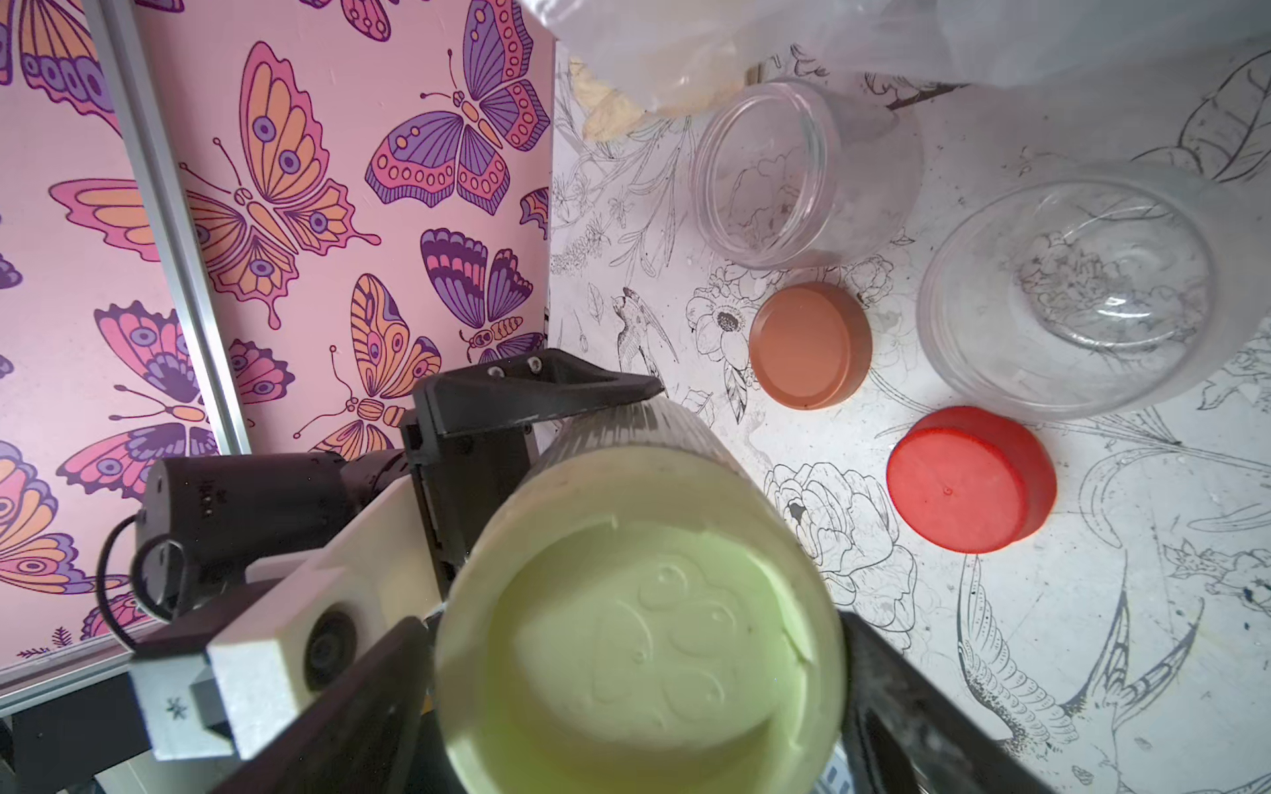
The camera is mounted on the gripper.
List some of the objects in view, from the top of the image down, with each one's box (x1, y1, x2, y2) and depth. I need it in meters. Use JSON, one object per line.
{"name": "clear plastic cup", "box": [690, 79, 923, 269], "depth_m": 0.208}
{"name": "brown plastic cap", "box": [749, 283, 872, 410], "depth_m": 0.302}
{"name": "red plastic cap", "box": [887, 407, 1057, 554], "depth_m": 0.230}

